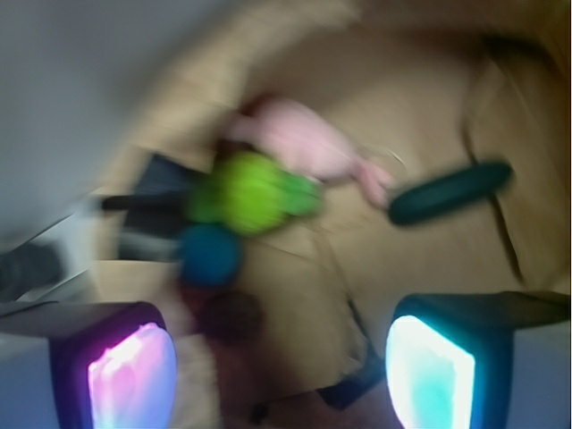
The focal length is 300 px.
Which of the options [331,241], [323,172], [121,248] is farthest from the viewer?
[331,241]

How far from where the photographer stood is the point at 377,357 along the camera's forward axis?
7.23 inches

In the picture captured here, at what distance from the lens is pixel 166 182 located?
0.344ft

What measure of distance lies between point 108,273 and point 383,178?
0.496 feet

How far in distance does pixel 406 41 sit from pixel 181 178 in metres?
0.157

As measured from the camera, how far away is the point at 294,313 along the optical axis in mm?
190

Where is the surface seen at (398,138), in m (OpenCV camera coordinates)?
(0.079, -0.050, 0.182)

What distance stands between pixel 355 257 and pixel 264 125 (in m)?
0.098

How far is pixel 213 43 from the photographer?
101 millimetres

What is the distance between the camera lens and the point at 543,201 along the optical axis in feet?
0.556

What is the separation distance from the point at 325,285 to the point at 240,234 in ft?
0.208

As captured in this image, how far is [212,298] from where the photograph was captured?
187mm

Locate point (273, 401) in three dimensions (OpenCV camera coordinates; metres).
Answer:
(0.001, 0.123, 0.194)

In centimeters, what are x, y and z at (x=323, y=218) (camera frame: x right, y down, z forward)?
(3.2, 0.0, 18.6)

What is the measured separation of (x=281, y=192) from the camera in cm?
14.7

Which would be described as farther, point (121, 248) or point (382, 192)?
point (382, 192)

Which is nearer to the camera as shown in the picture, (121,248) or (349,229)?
(121,248)

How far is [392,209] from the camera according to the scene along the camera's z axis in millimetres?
168

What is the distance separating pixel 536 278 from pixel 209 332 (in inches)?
8.22

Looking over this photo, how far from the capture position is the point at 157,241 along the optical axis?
0.328ft

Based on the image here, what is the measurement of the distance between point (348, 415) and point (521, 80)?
239mm

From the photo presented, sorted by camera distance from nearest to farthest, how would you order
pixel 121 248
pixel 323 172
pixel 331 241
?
pixel 121 248, pixel 323 172, pixel 331 241

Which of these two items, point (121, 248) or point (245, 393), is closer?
point (121, 248)
